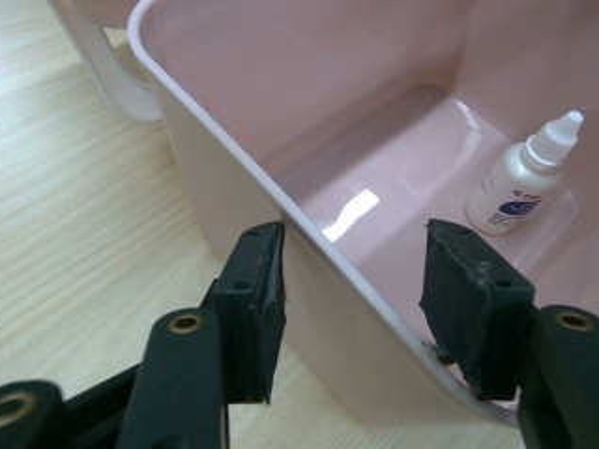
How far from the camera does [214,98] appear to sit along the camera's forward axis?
0.17 m

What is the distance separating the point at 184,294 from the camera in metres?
0.21

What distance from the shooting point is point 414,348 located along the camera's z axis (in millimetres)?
74

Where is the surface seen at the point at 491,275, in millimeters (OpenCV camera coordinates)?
(35, 9, 71)

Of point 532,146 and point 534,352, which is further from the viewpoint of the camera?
point 532,146

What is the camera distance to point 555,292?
205 mm

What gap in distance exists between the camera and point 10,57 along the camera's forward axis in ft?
0.92

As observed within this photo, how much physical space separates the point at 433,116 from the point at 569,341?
24.8cm

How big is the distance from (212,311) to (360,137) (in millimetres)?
214

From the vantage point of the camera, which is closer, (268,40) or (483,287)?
(483,287)

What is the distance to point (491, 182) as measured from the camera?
0.22 m

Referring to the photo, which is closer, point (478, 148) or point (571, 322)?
point (571, 322)

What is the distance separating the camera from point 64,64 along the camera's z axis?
0.28m

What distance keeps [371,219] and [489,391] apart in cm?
16.9

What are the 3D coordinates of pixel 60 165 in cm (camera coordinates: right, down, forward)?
(-13.8, -3.4, 24.3)

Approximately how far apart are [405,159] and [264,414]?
171 mm

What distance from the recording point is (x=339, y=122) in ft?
0.84

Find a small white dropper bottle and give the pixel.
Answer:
[523, 180]
